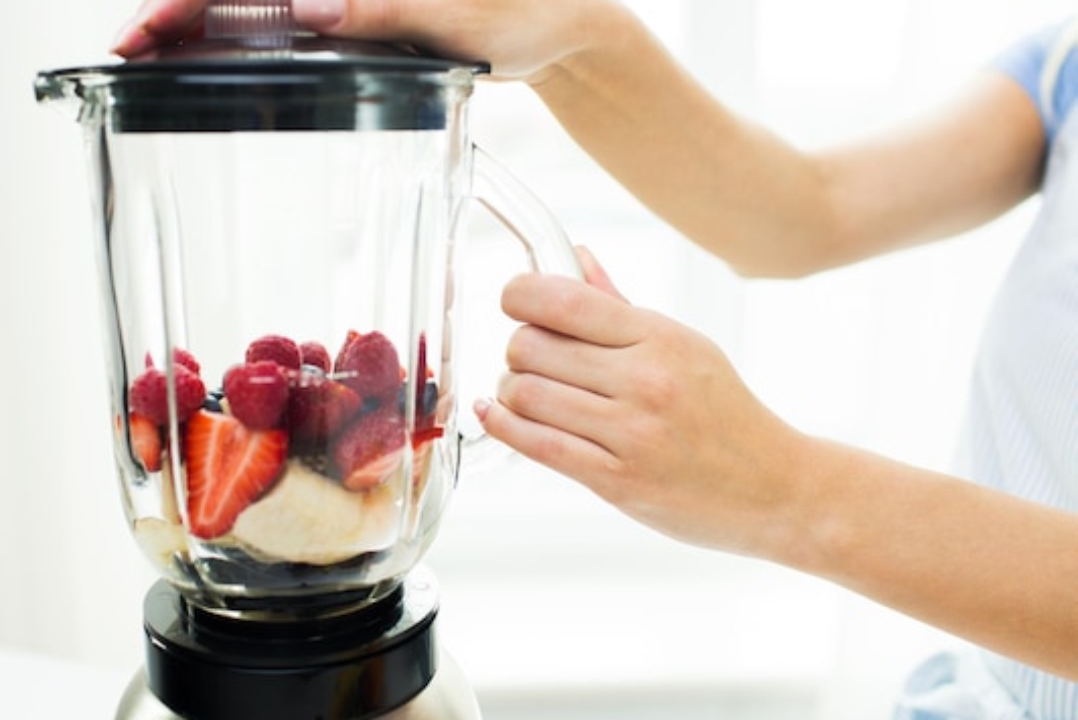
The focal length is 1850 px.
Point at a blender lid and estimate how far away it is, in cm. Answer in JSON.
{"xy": [266, 76], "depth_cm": 63.8}
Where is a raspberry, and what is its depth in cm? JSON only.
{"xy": [157, 394], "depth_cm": 69.7}
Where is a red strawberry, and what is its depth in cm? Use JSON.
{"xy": [227, 469], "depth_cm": 67.0}
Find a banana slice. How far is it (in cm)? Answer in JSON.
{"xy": [317, 520], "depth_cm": 67.9}
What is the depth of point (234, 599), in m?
0.699
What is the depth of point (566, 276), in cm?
72.8
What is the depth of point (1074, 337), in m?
0.948
